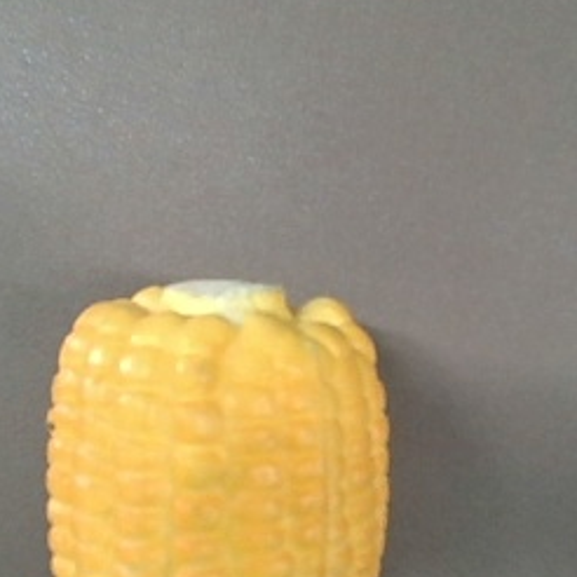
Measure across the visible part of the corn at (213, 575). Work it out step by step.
Real size: about 4.7 cm
Endpoints: (55, 575), (376, 575)
Size in pixels = 376 - 55 = 321 px
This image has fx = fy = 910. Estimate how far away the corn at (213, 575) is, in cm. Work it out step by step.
Depth = focal length * real size / size in pixels = 910 * 4.7 / 321 = 13.3 cm
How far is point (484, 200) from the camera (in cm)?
16.5
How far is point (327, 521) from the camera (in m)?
0.128
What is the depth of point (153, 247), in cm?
16.8
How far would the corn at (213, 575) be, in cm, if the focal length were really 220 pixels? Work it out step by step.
Depth = focal length * real size / size in pixels = 220 * 4.7 / 321 = 3.2 cm
